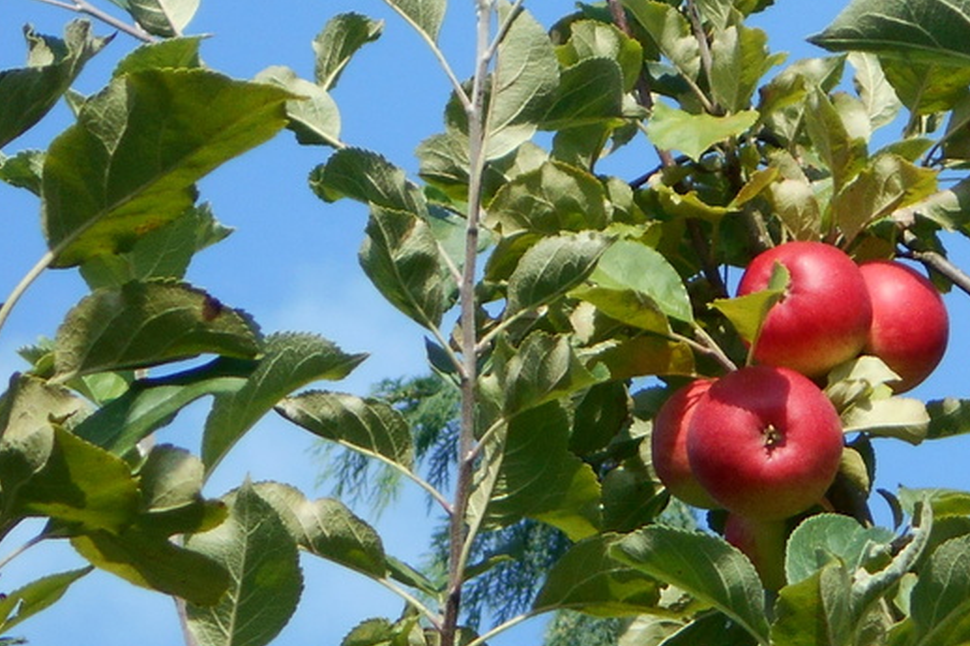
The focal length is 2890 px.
Question: how wide the red apple @ column 764, row 442 is in m? Answer in JSON.
Answer: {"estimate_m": 0.07}

Question: In this picture, how far from the camera is the green leaf @ column 948, row 25 in m? Answer in JSON.
Answer: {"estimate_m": 1.15}

Question: How far is the green leaf @ column 948, row 25 to the red apple @ column 764, row 442 in m? Answer in JSON.
Answer: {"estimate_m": 0.28}

